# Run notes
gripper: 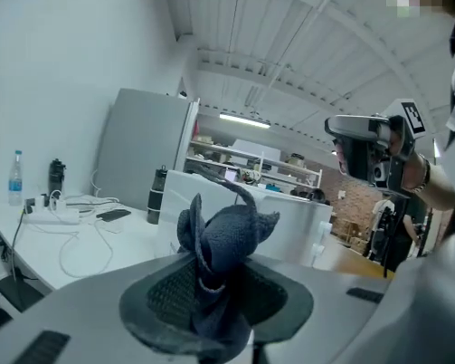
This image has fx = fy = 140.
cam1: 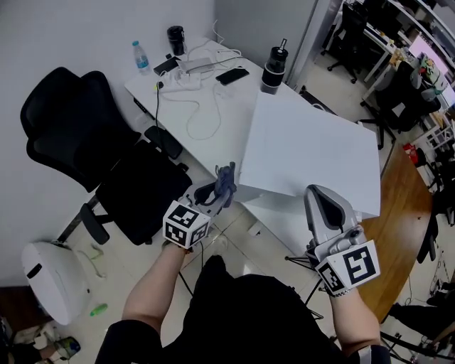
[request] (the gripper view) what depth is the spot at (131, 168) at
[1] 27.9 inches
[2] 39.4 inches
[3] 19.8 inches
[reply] [1] 27.9 inches
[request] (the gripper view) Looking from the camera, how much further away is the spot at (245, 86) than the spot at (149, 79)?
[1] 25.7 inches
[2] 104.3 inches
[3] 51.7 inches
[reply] [3] 51.7 inches
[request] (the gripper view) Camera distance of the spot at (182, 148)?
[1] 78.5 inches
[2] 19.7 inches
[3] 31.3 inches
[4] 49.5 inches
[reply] [3] 31.3 inches
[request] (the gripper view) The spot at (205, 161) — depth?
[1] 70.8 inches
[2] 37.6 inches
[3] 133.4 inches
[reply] [3] 133.4 inches
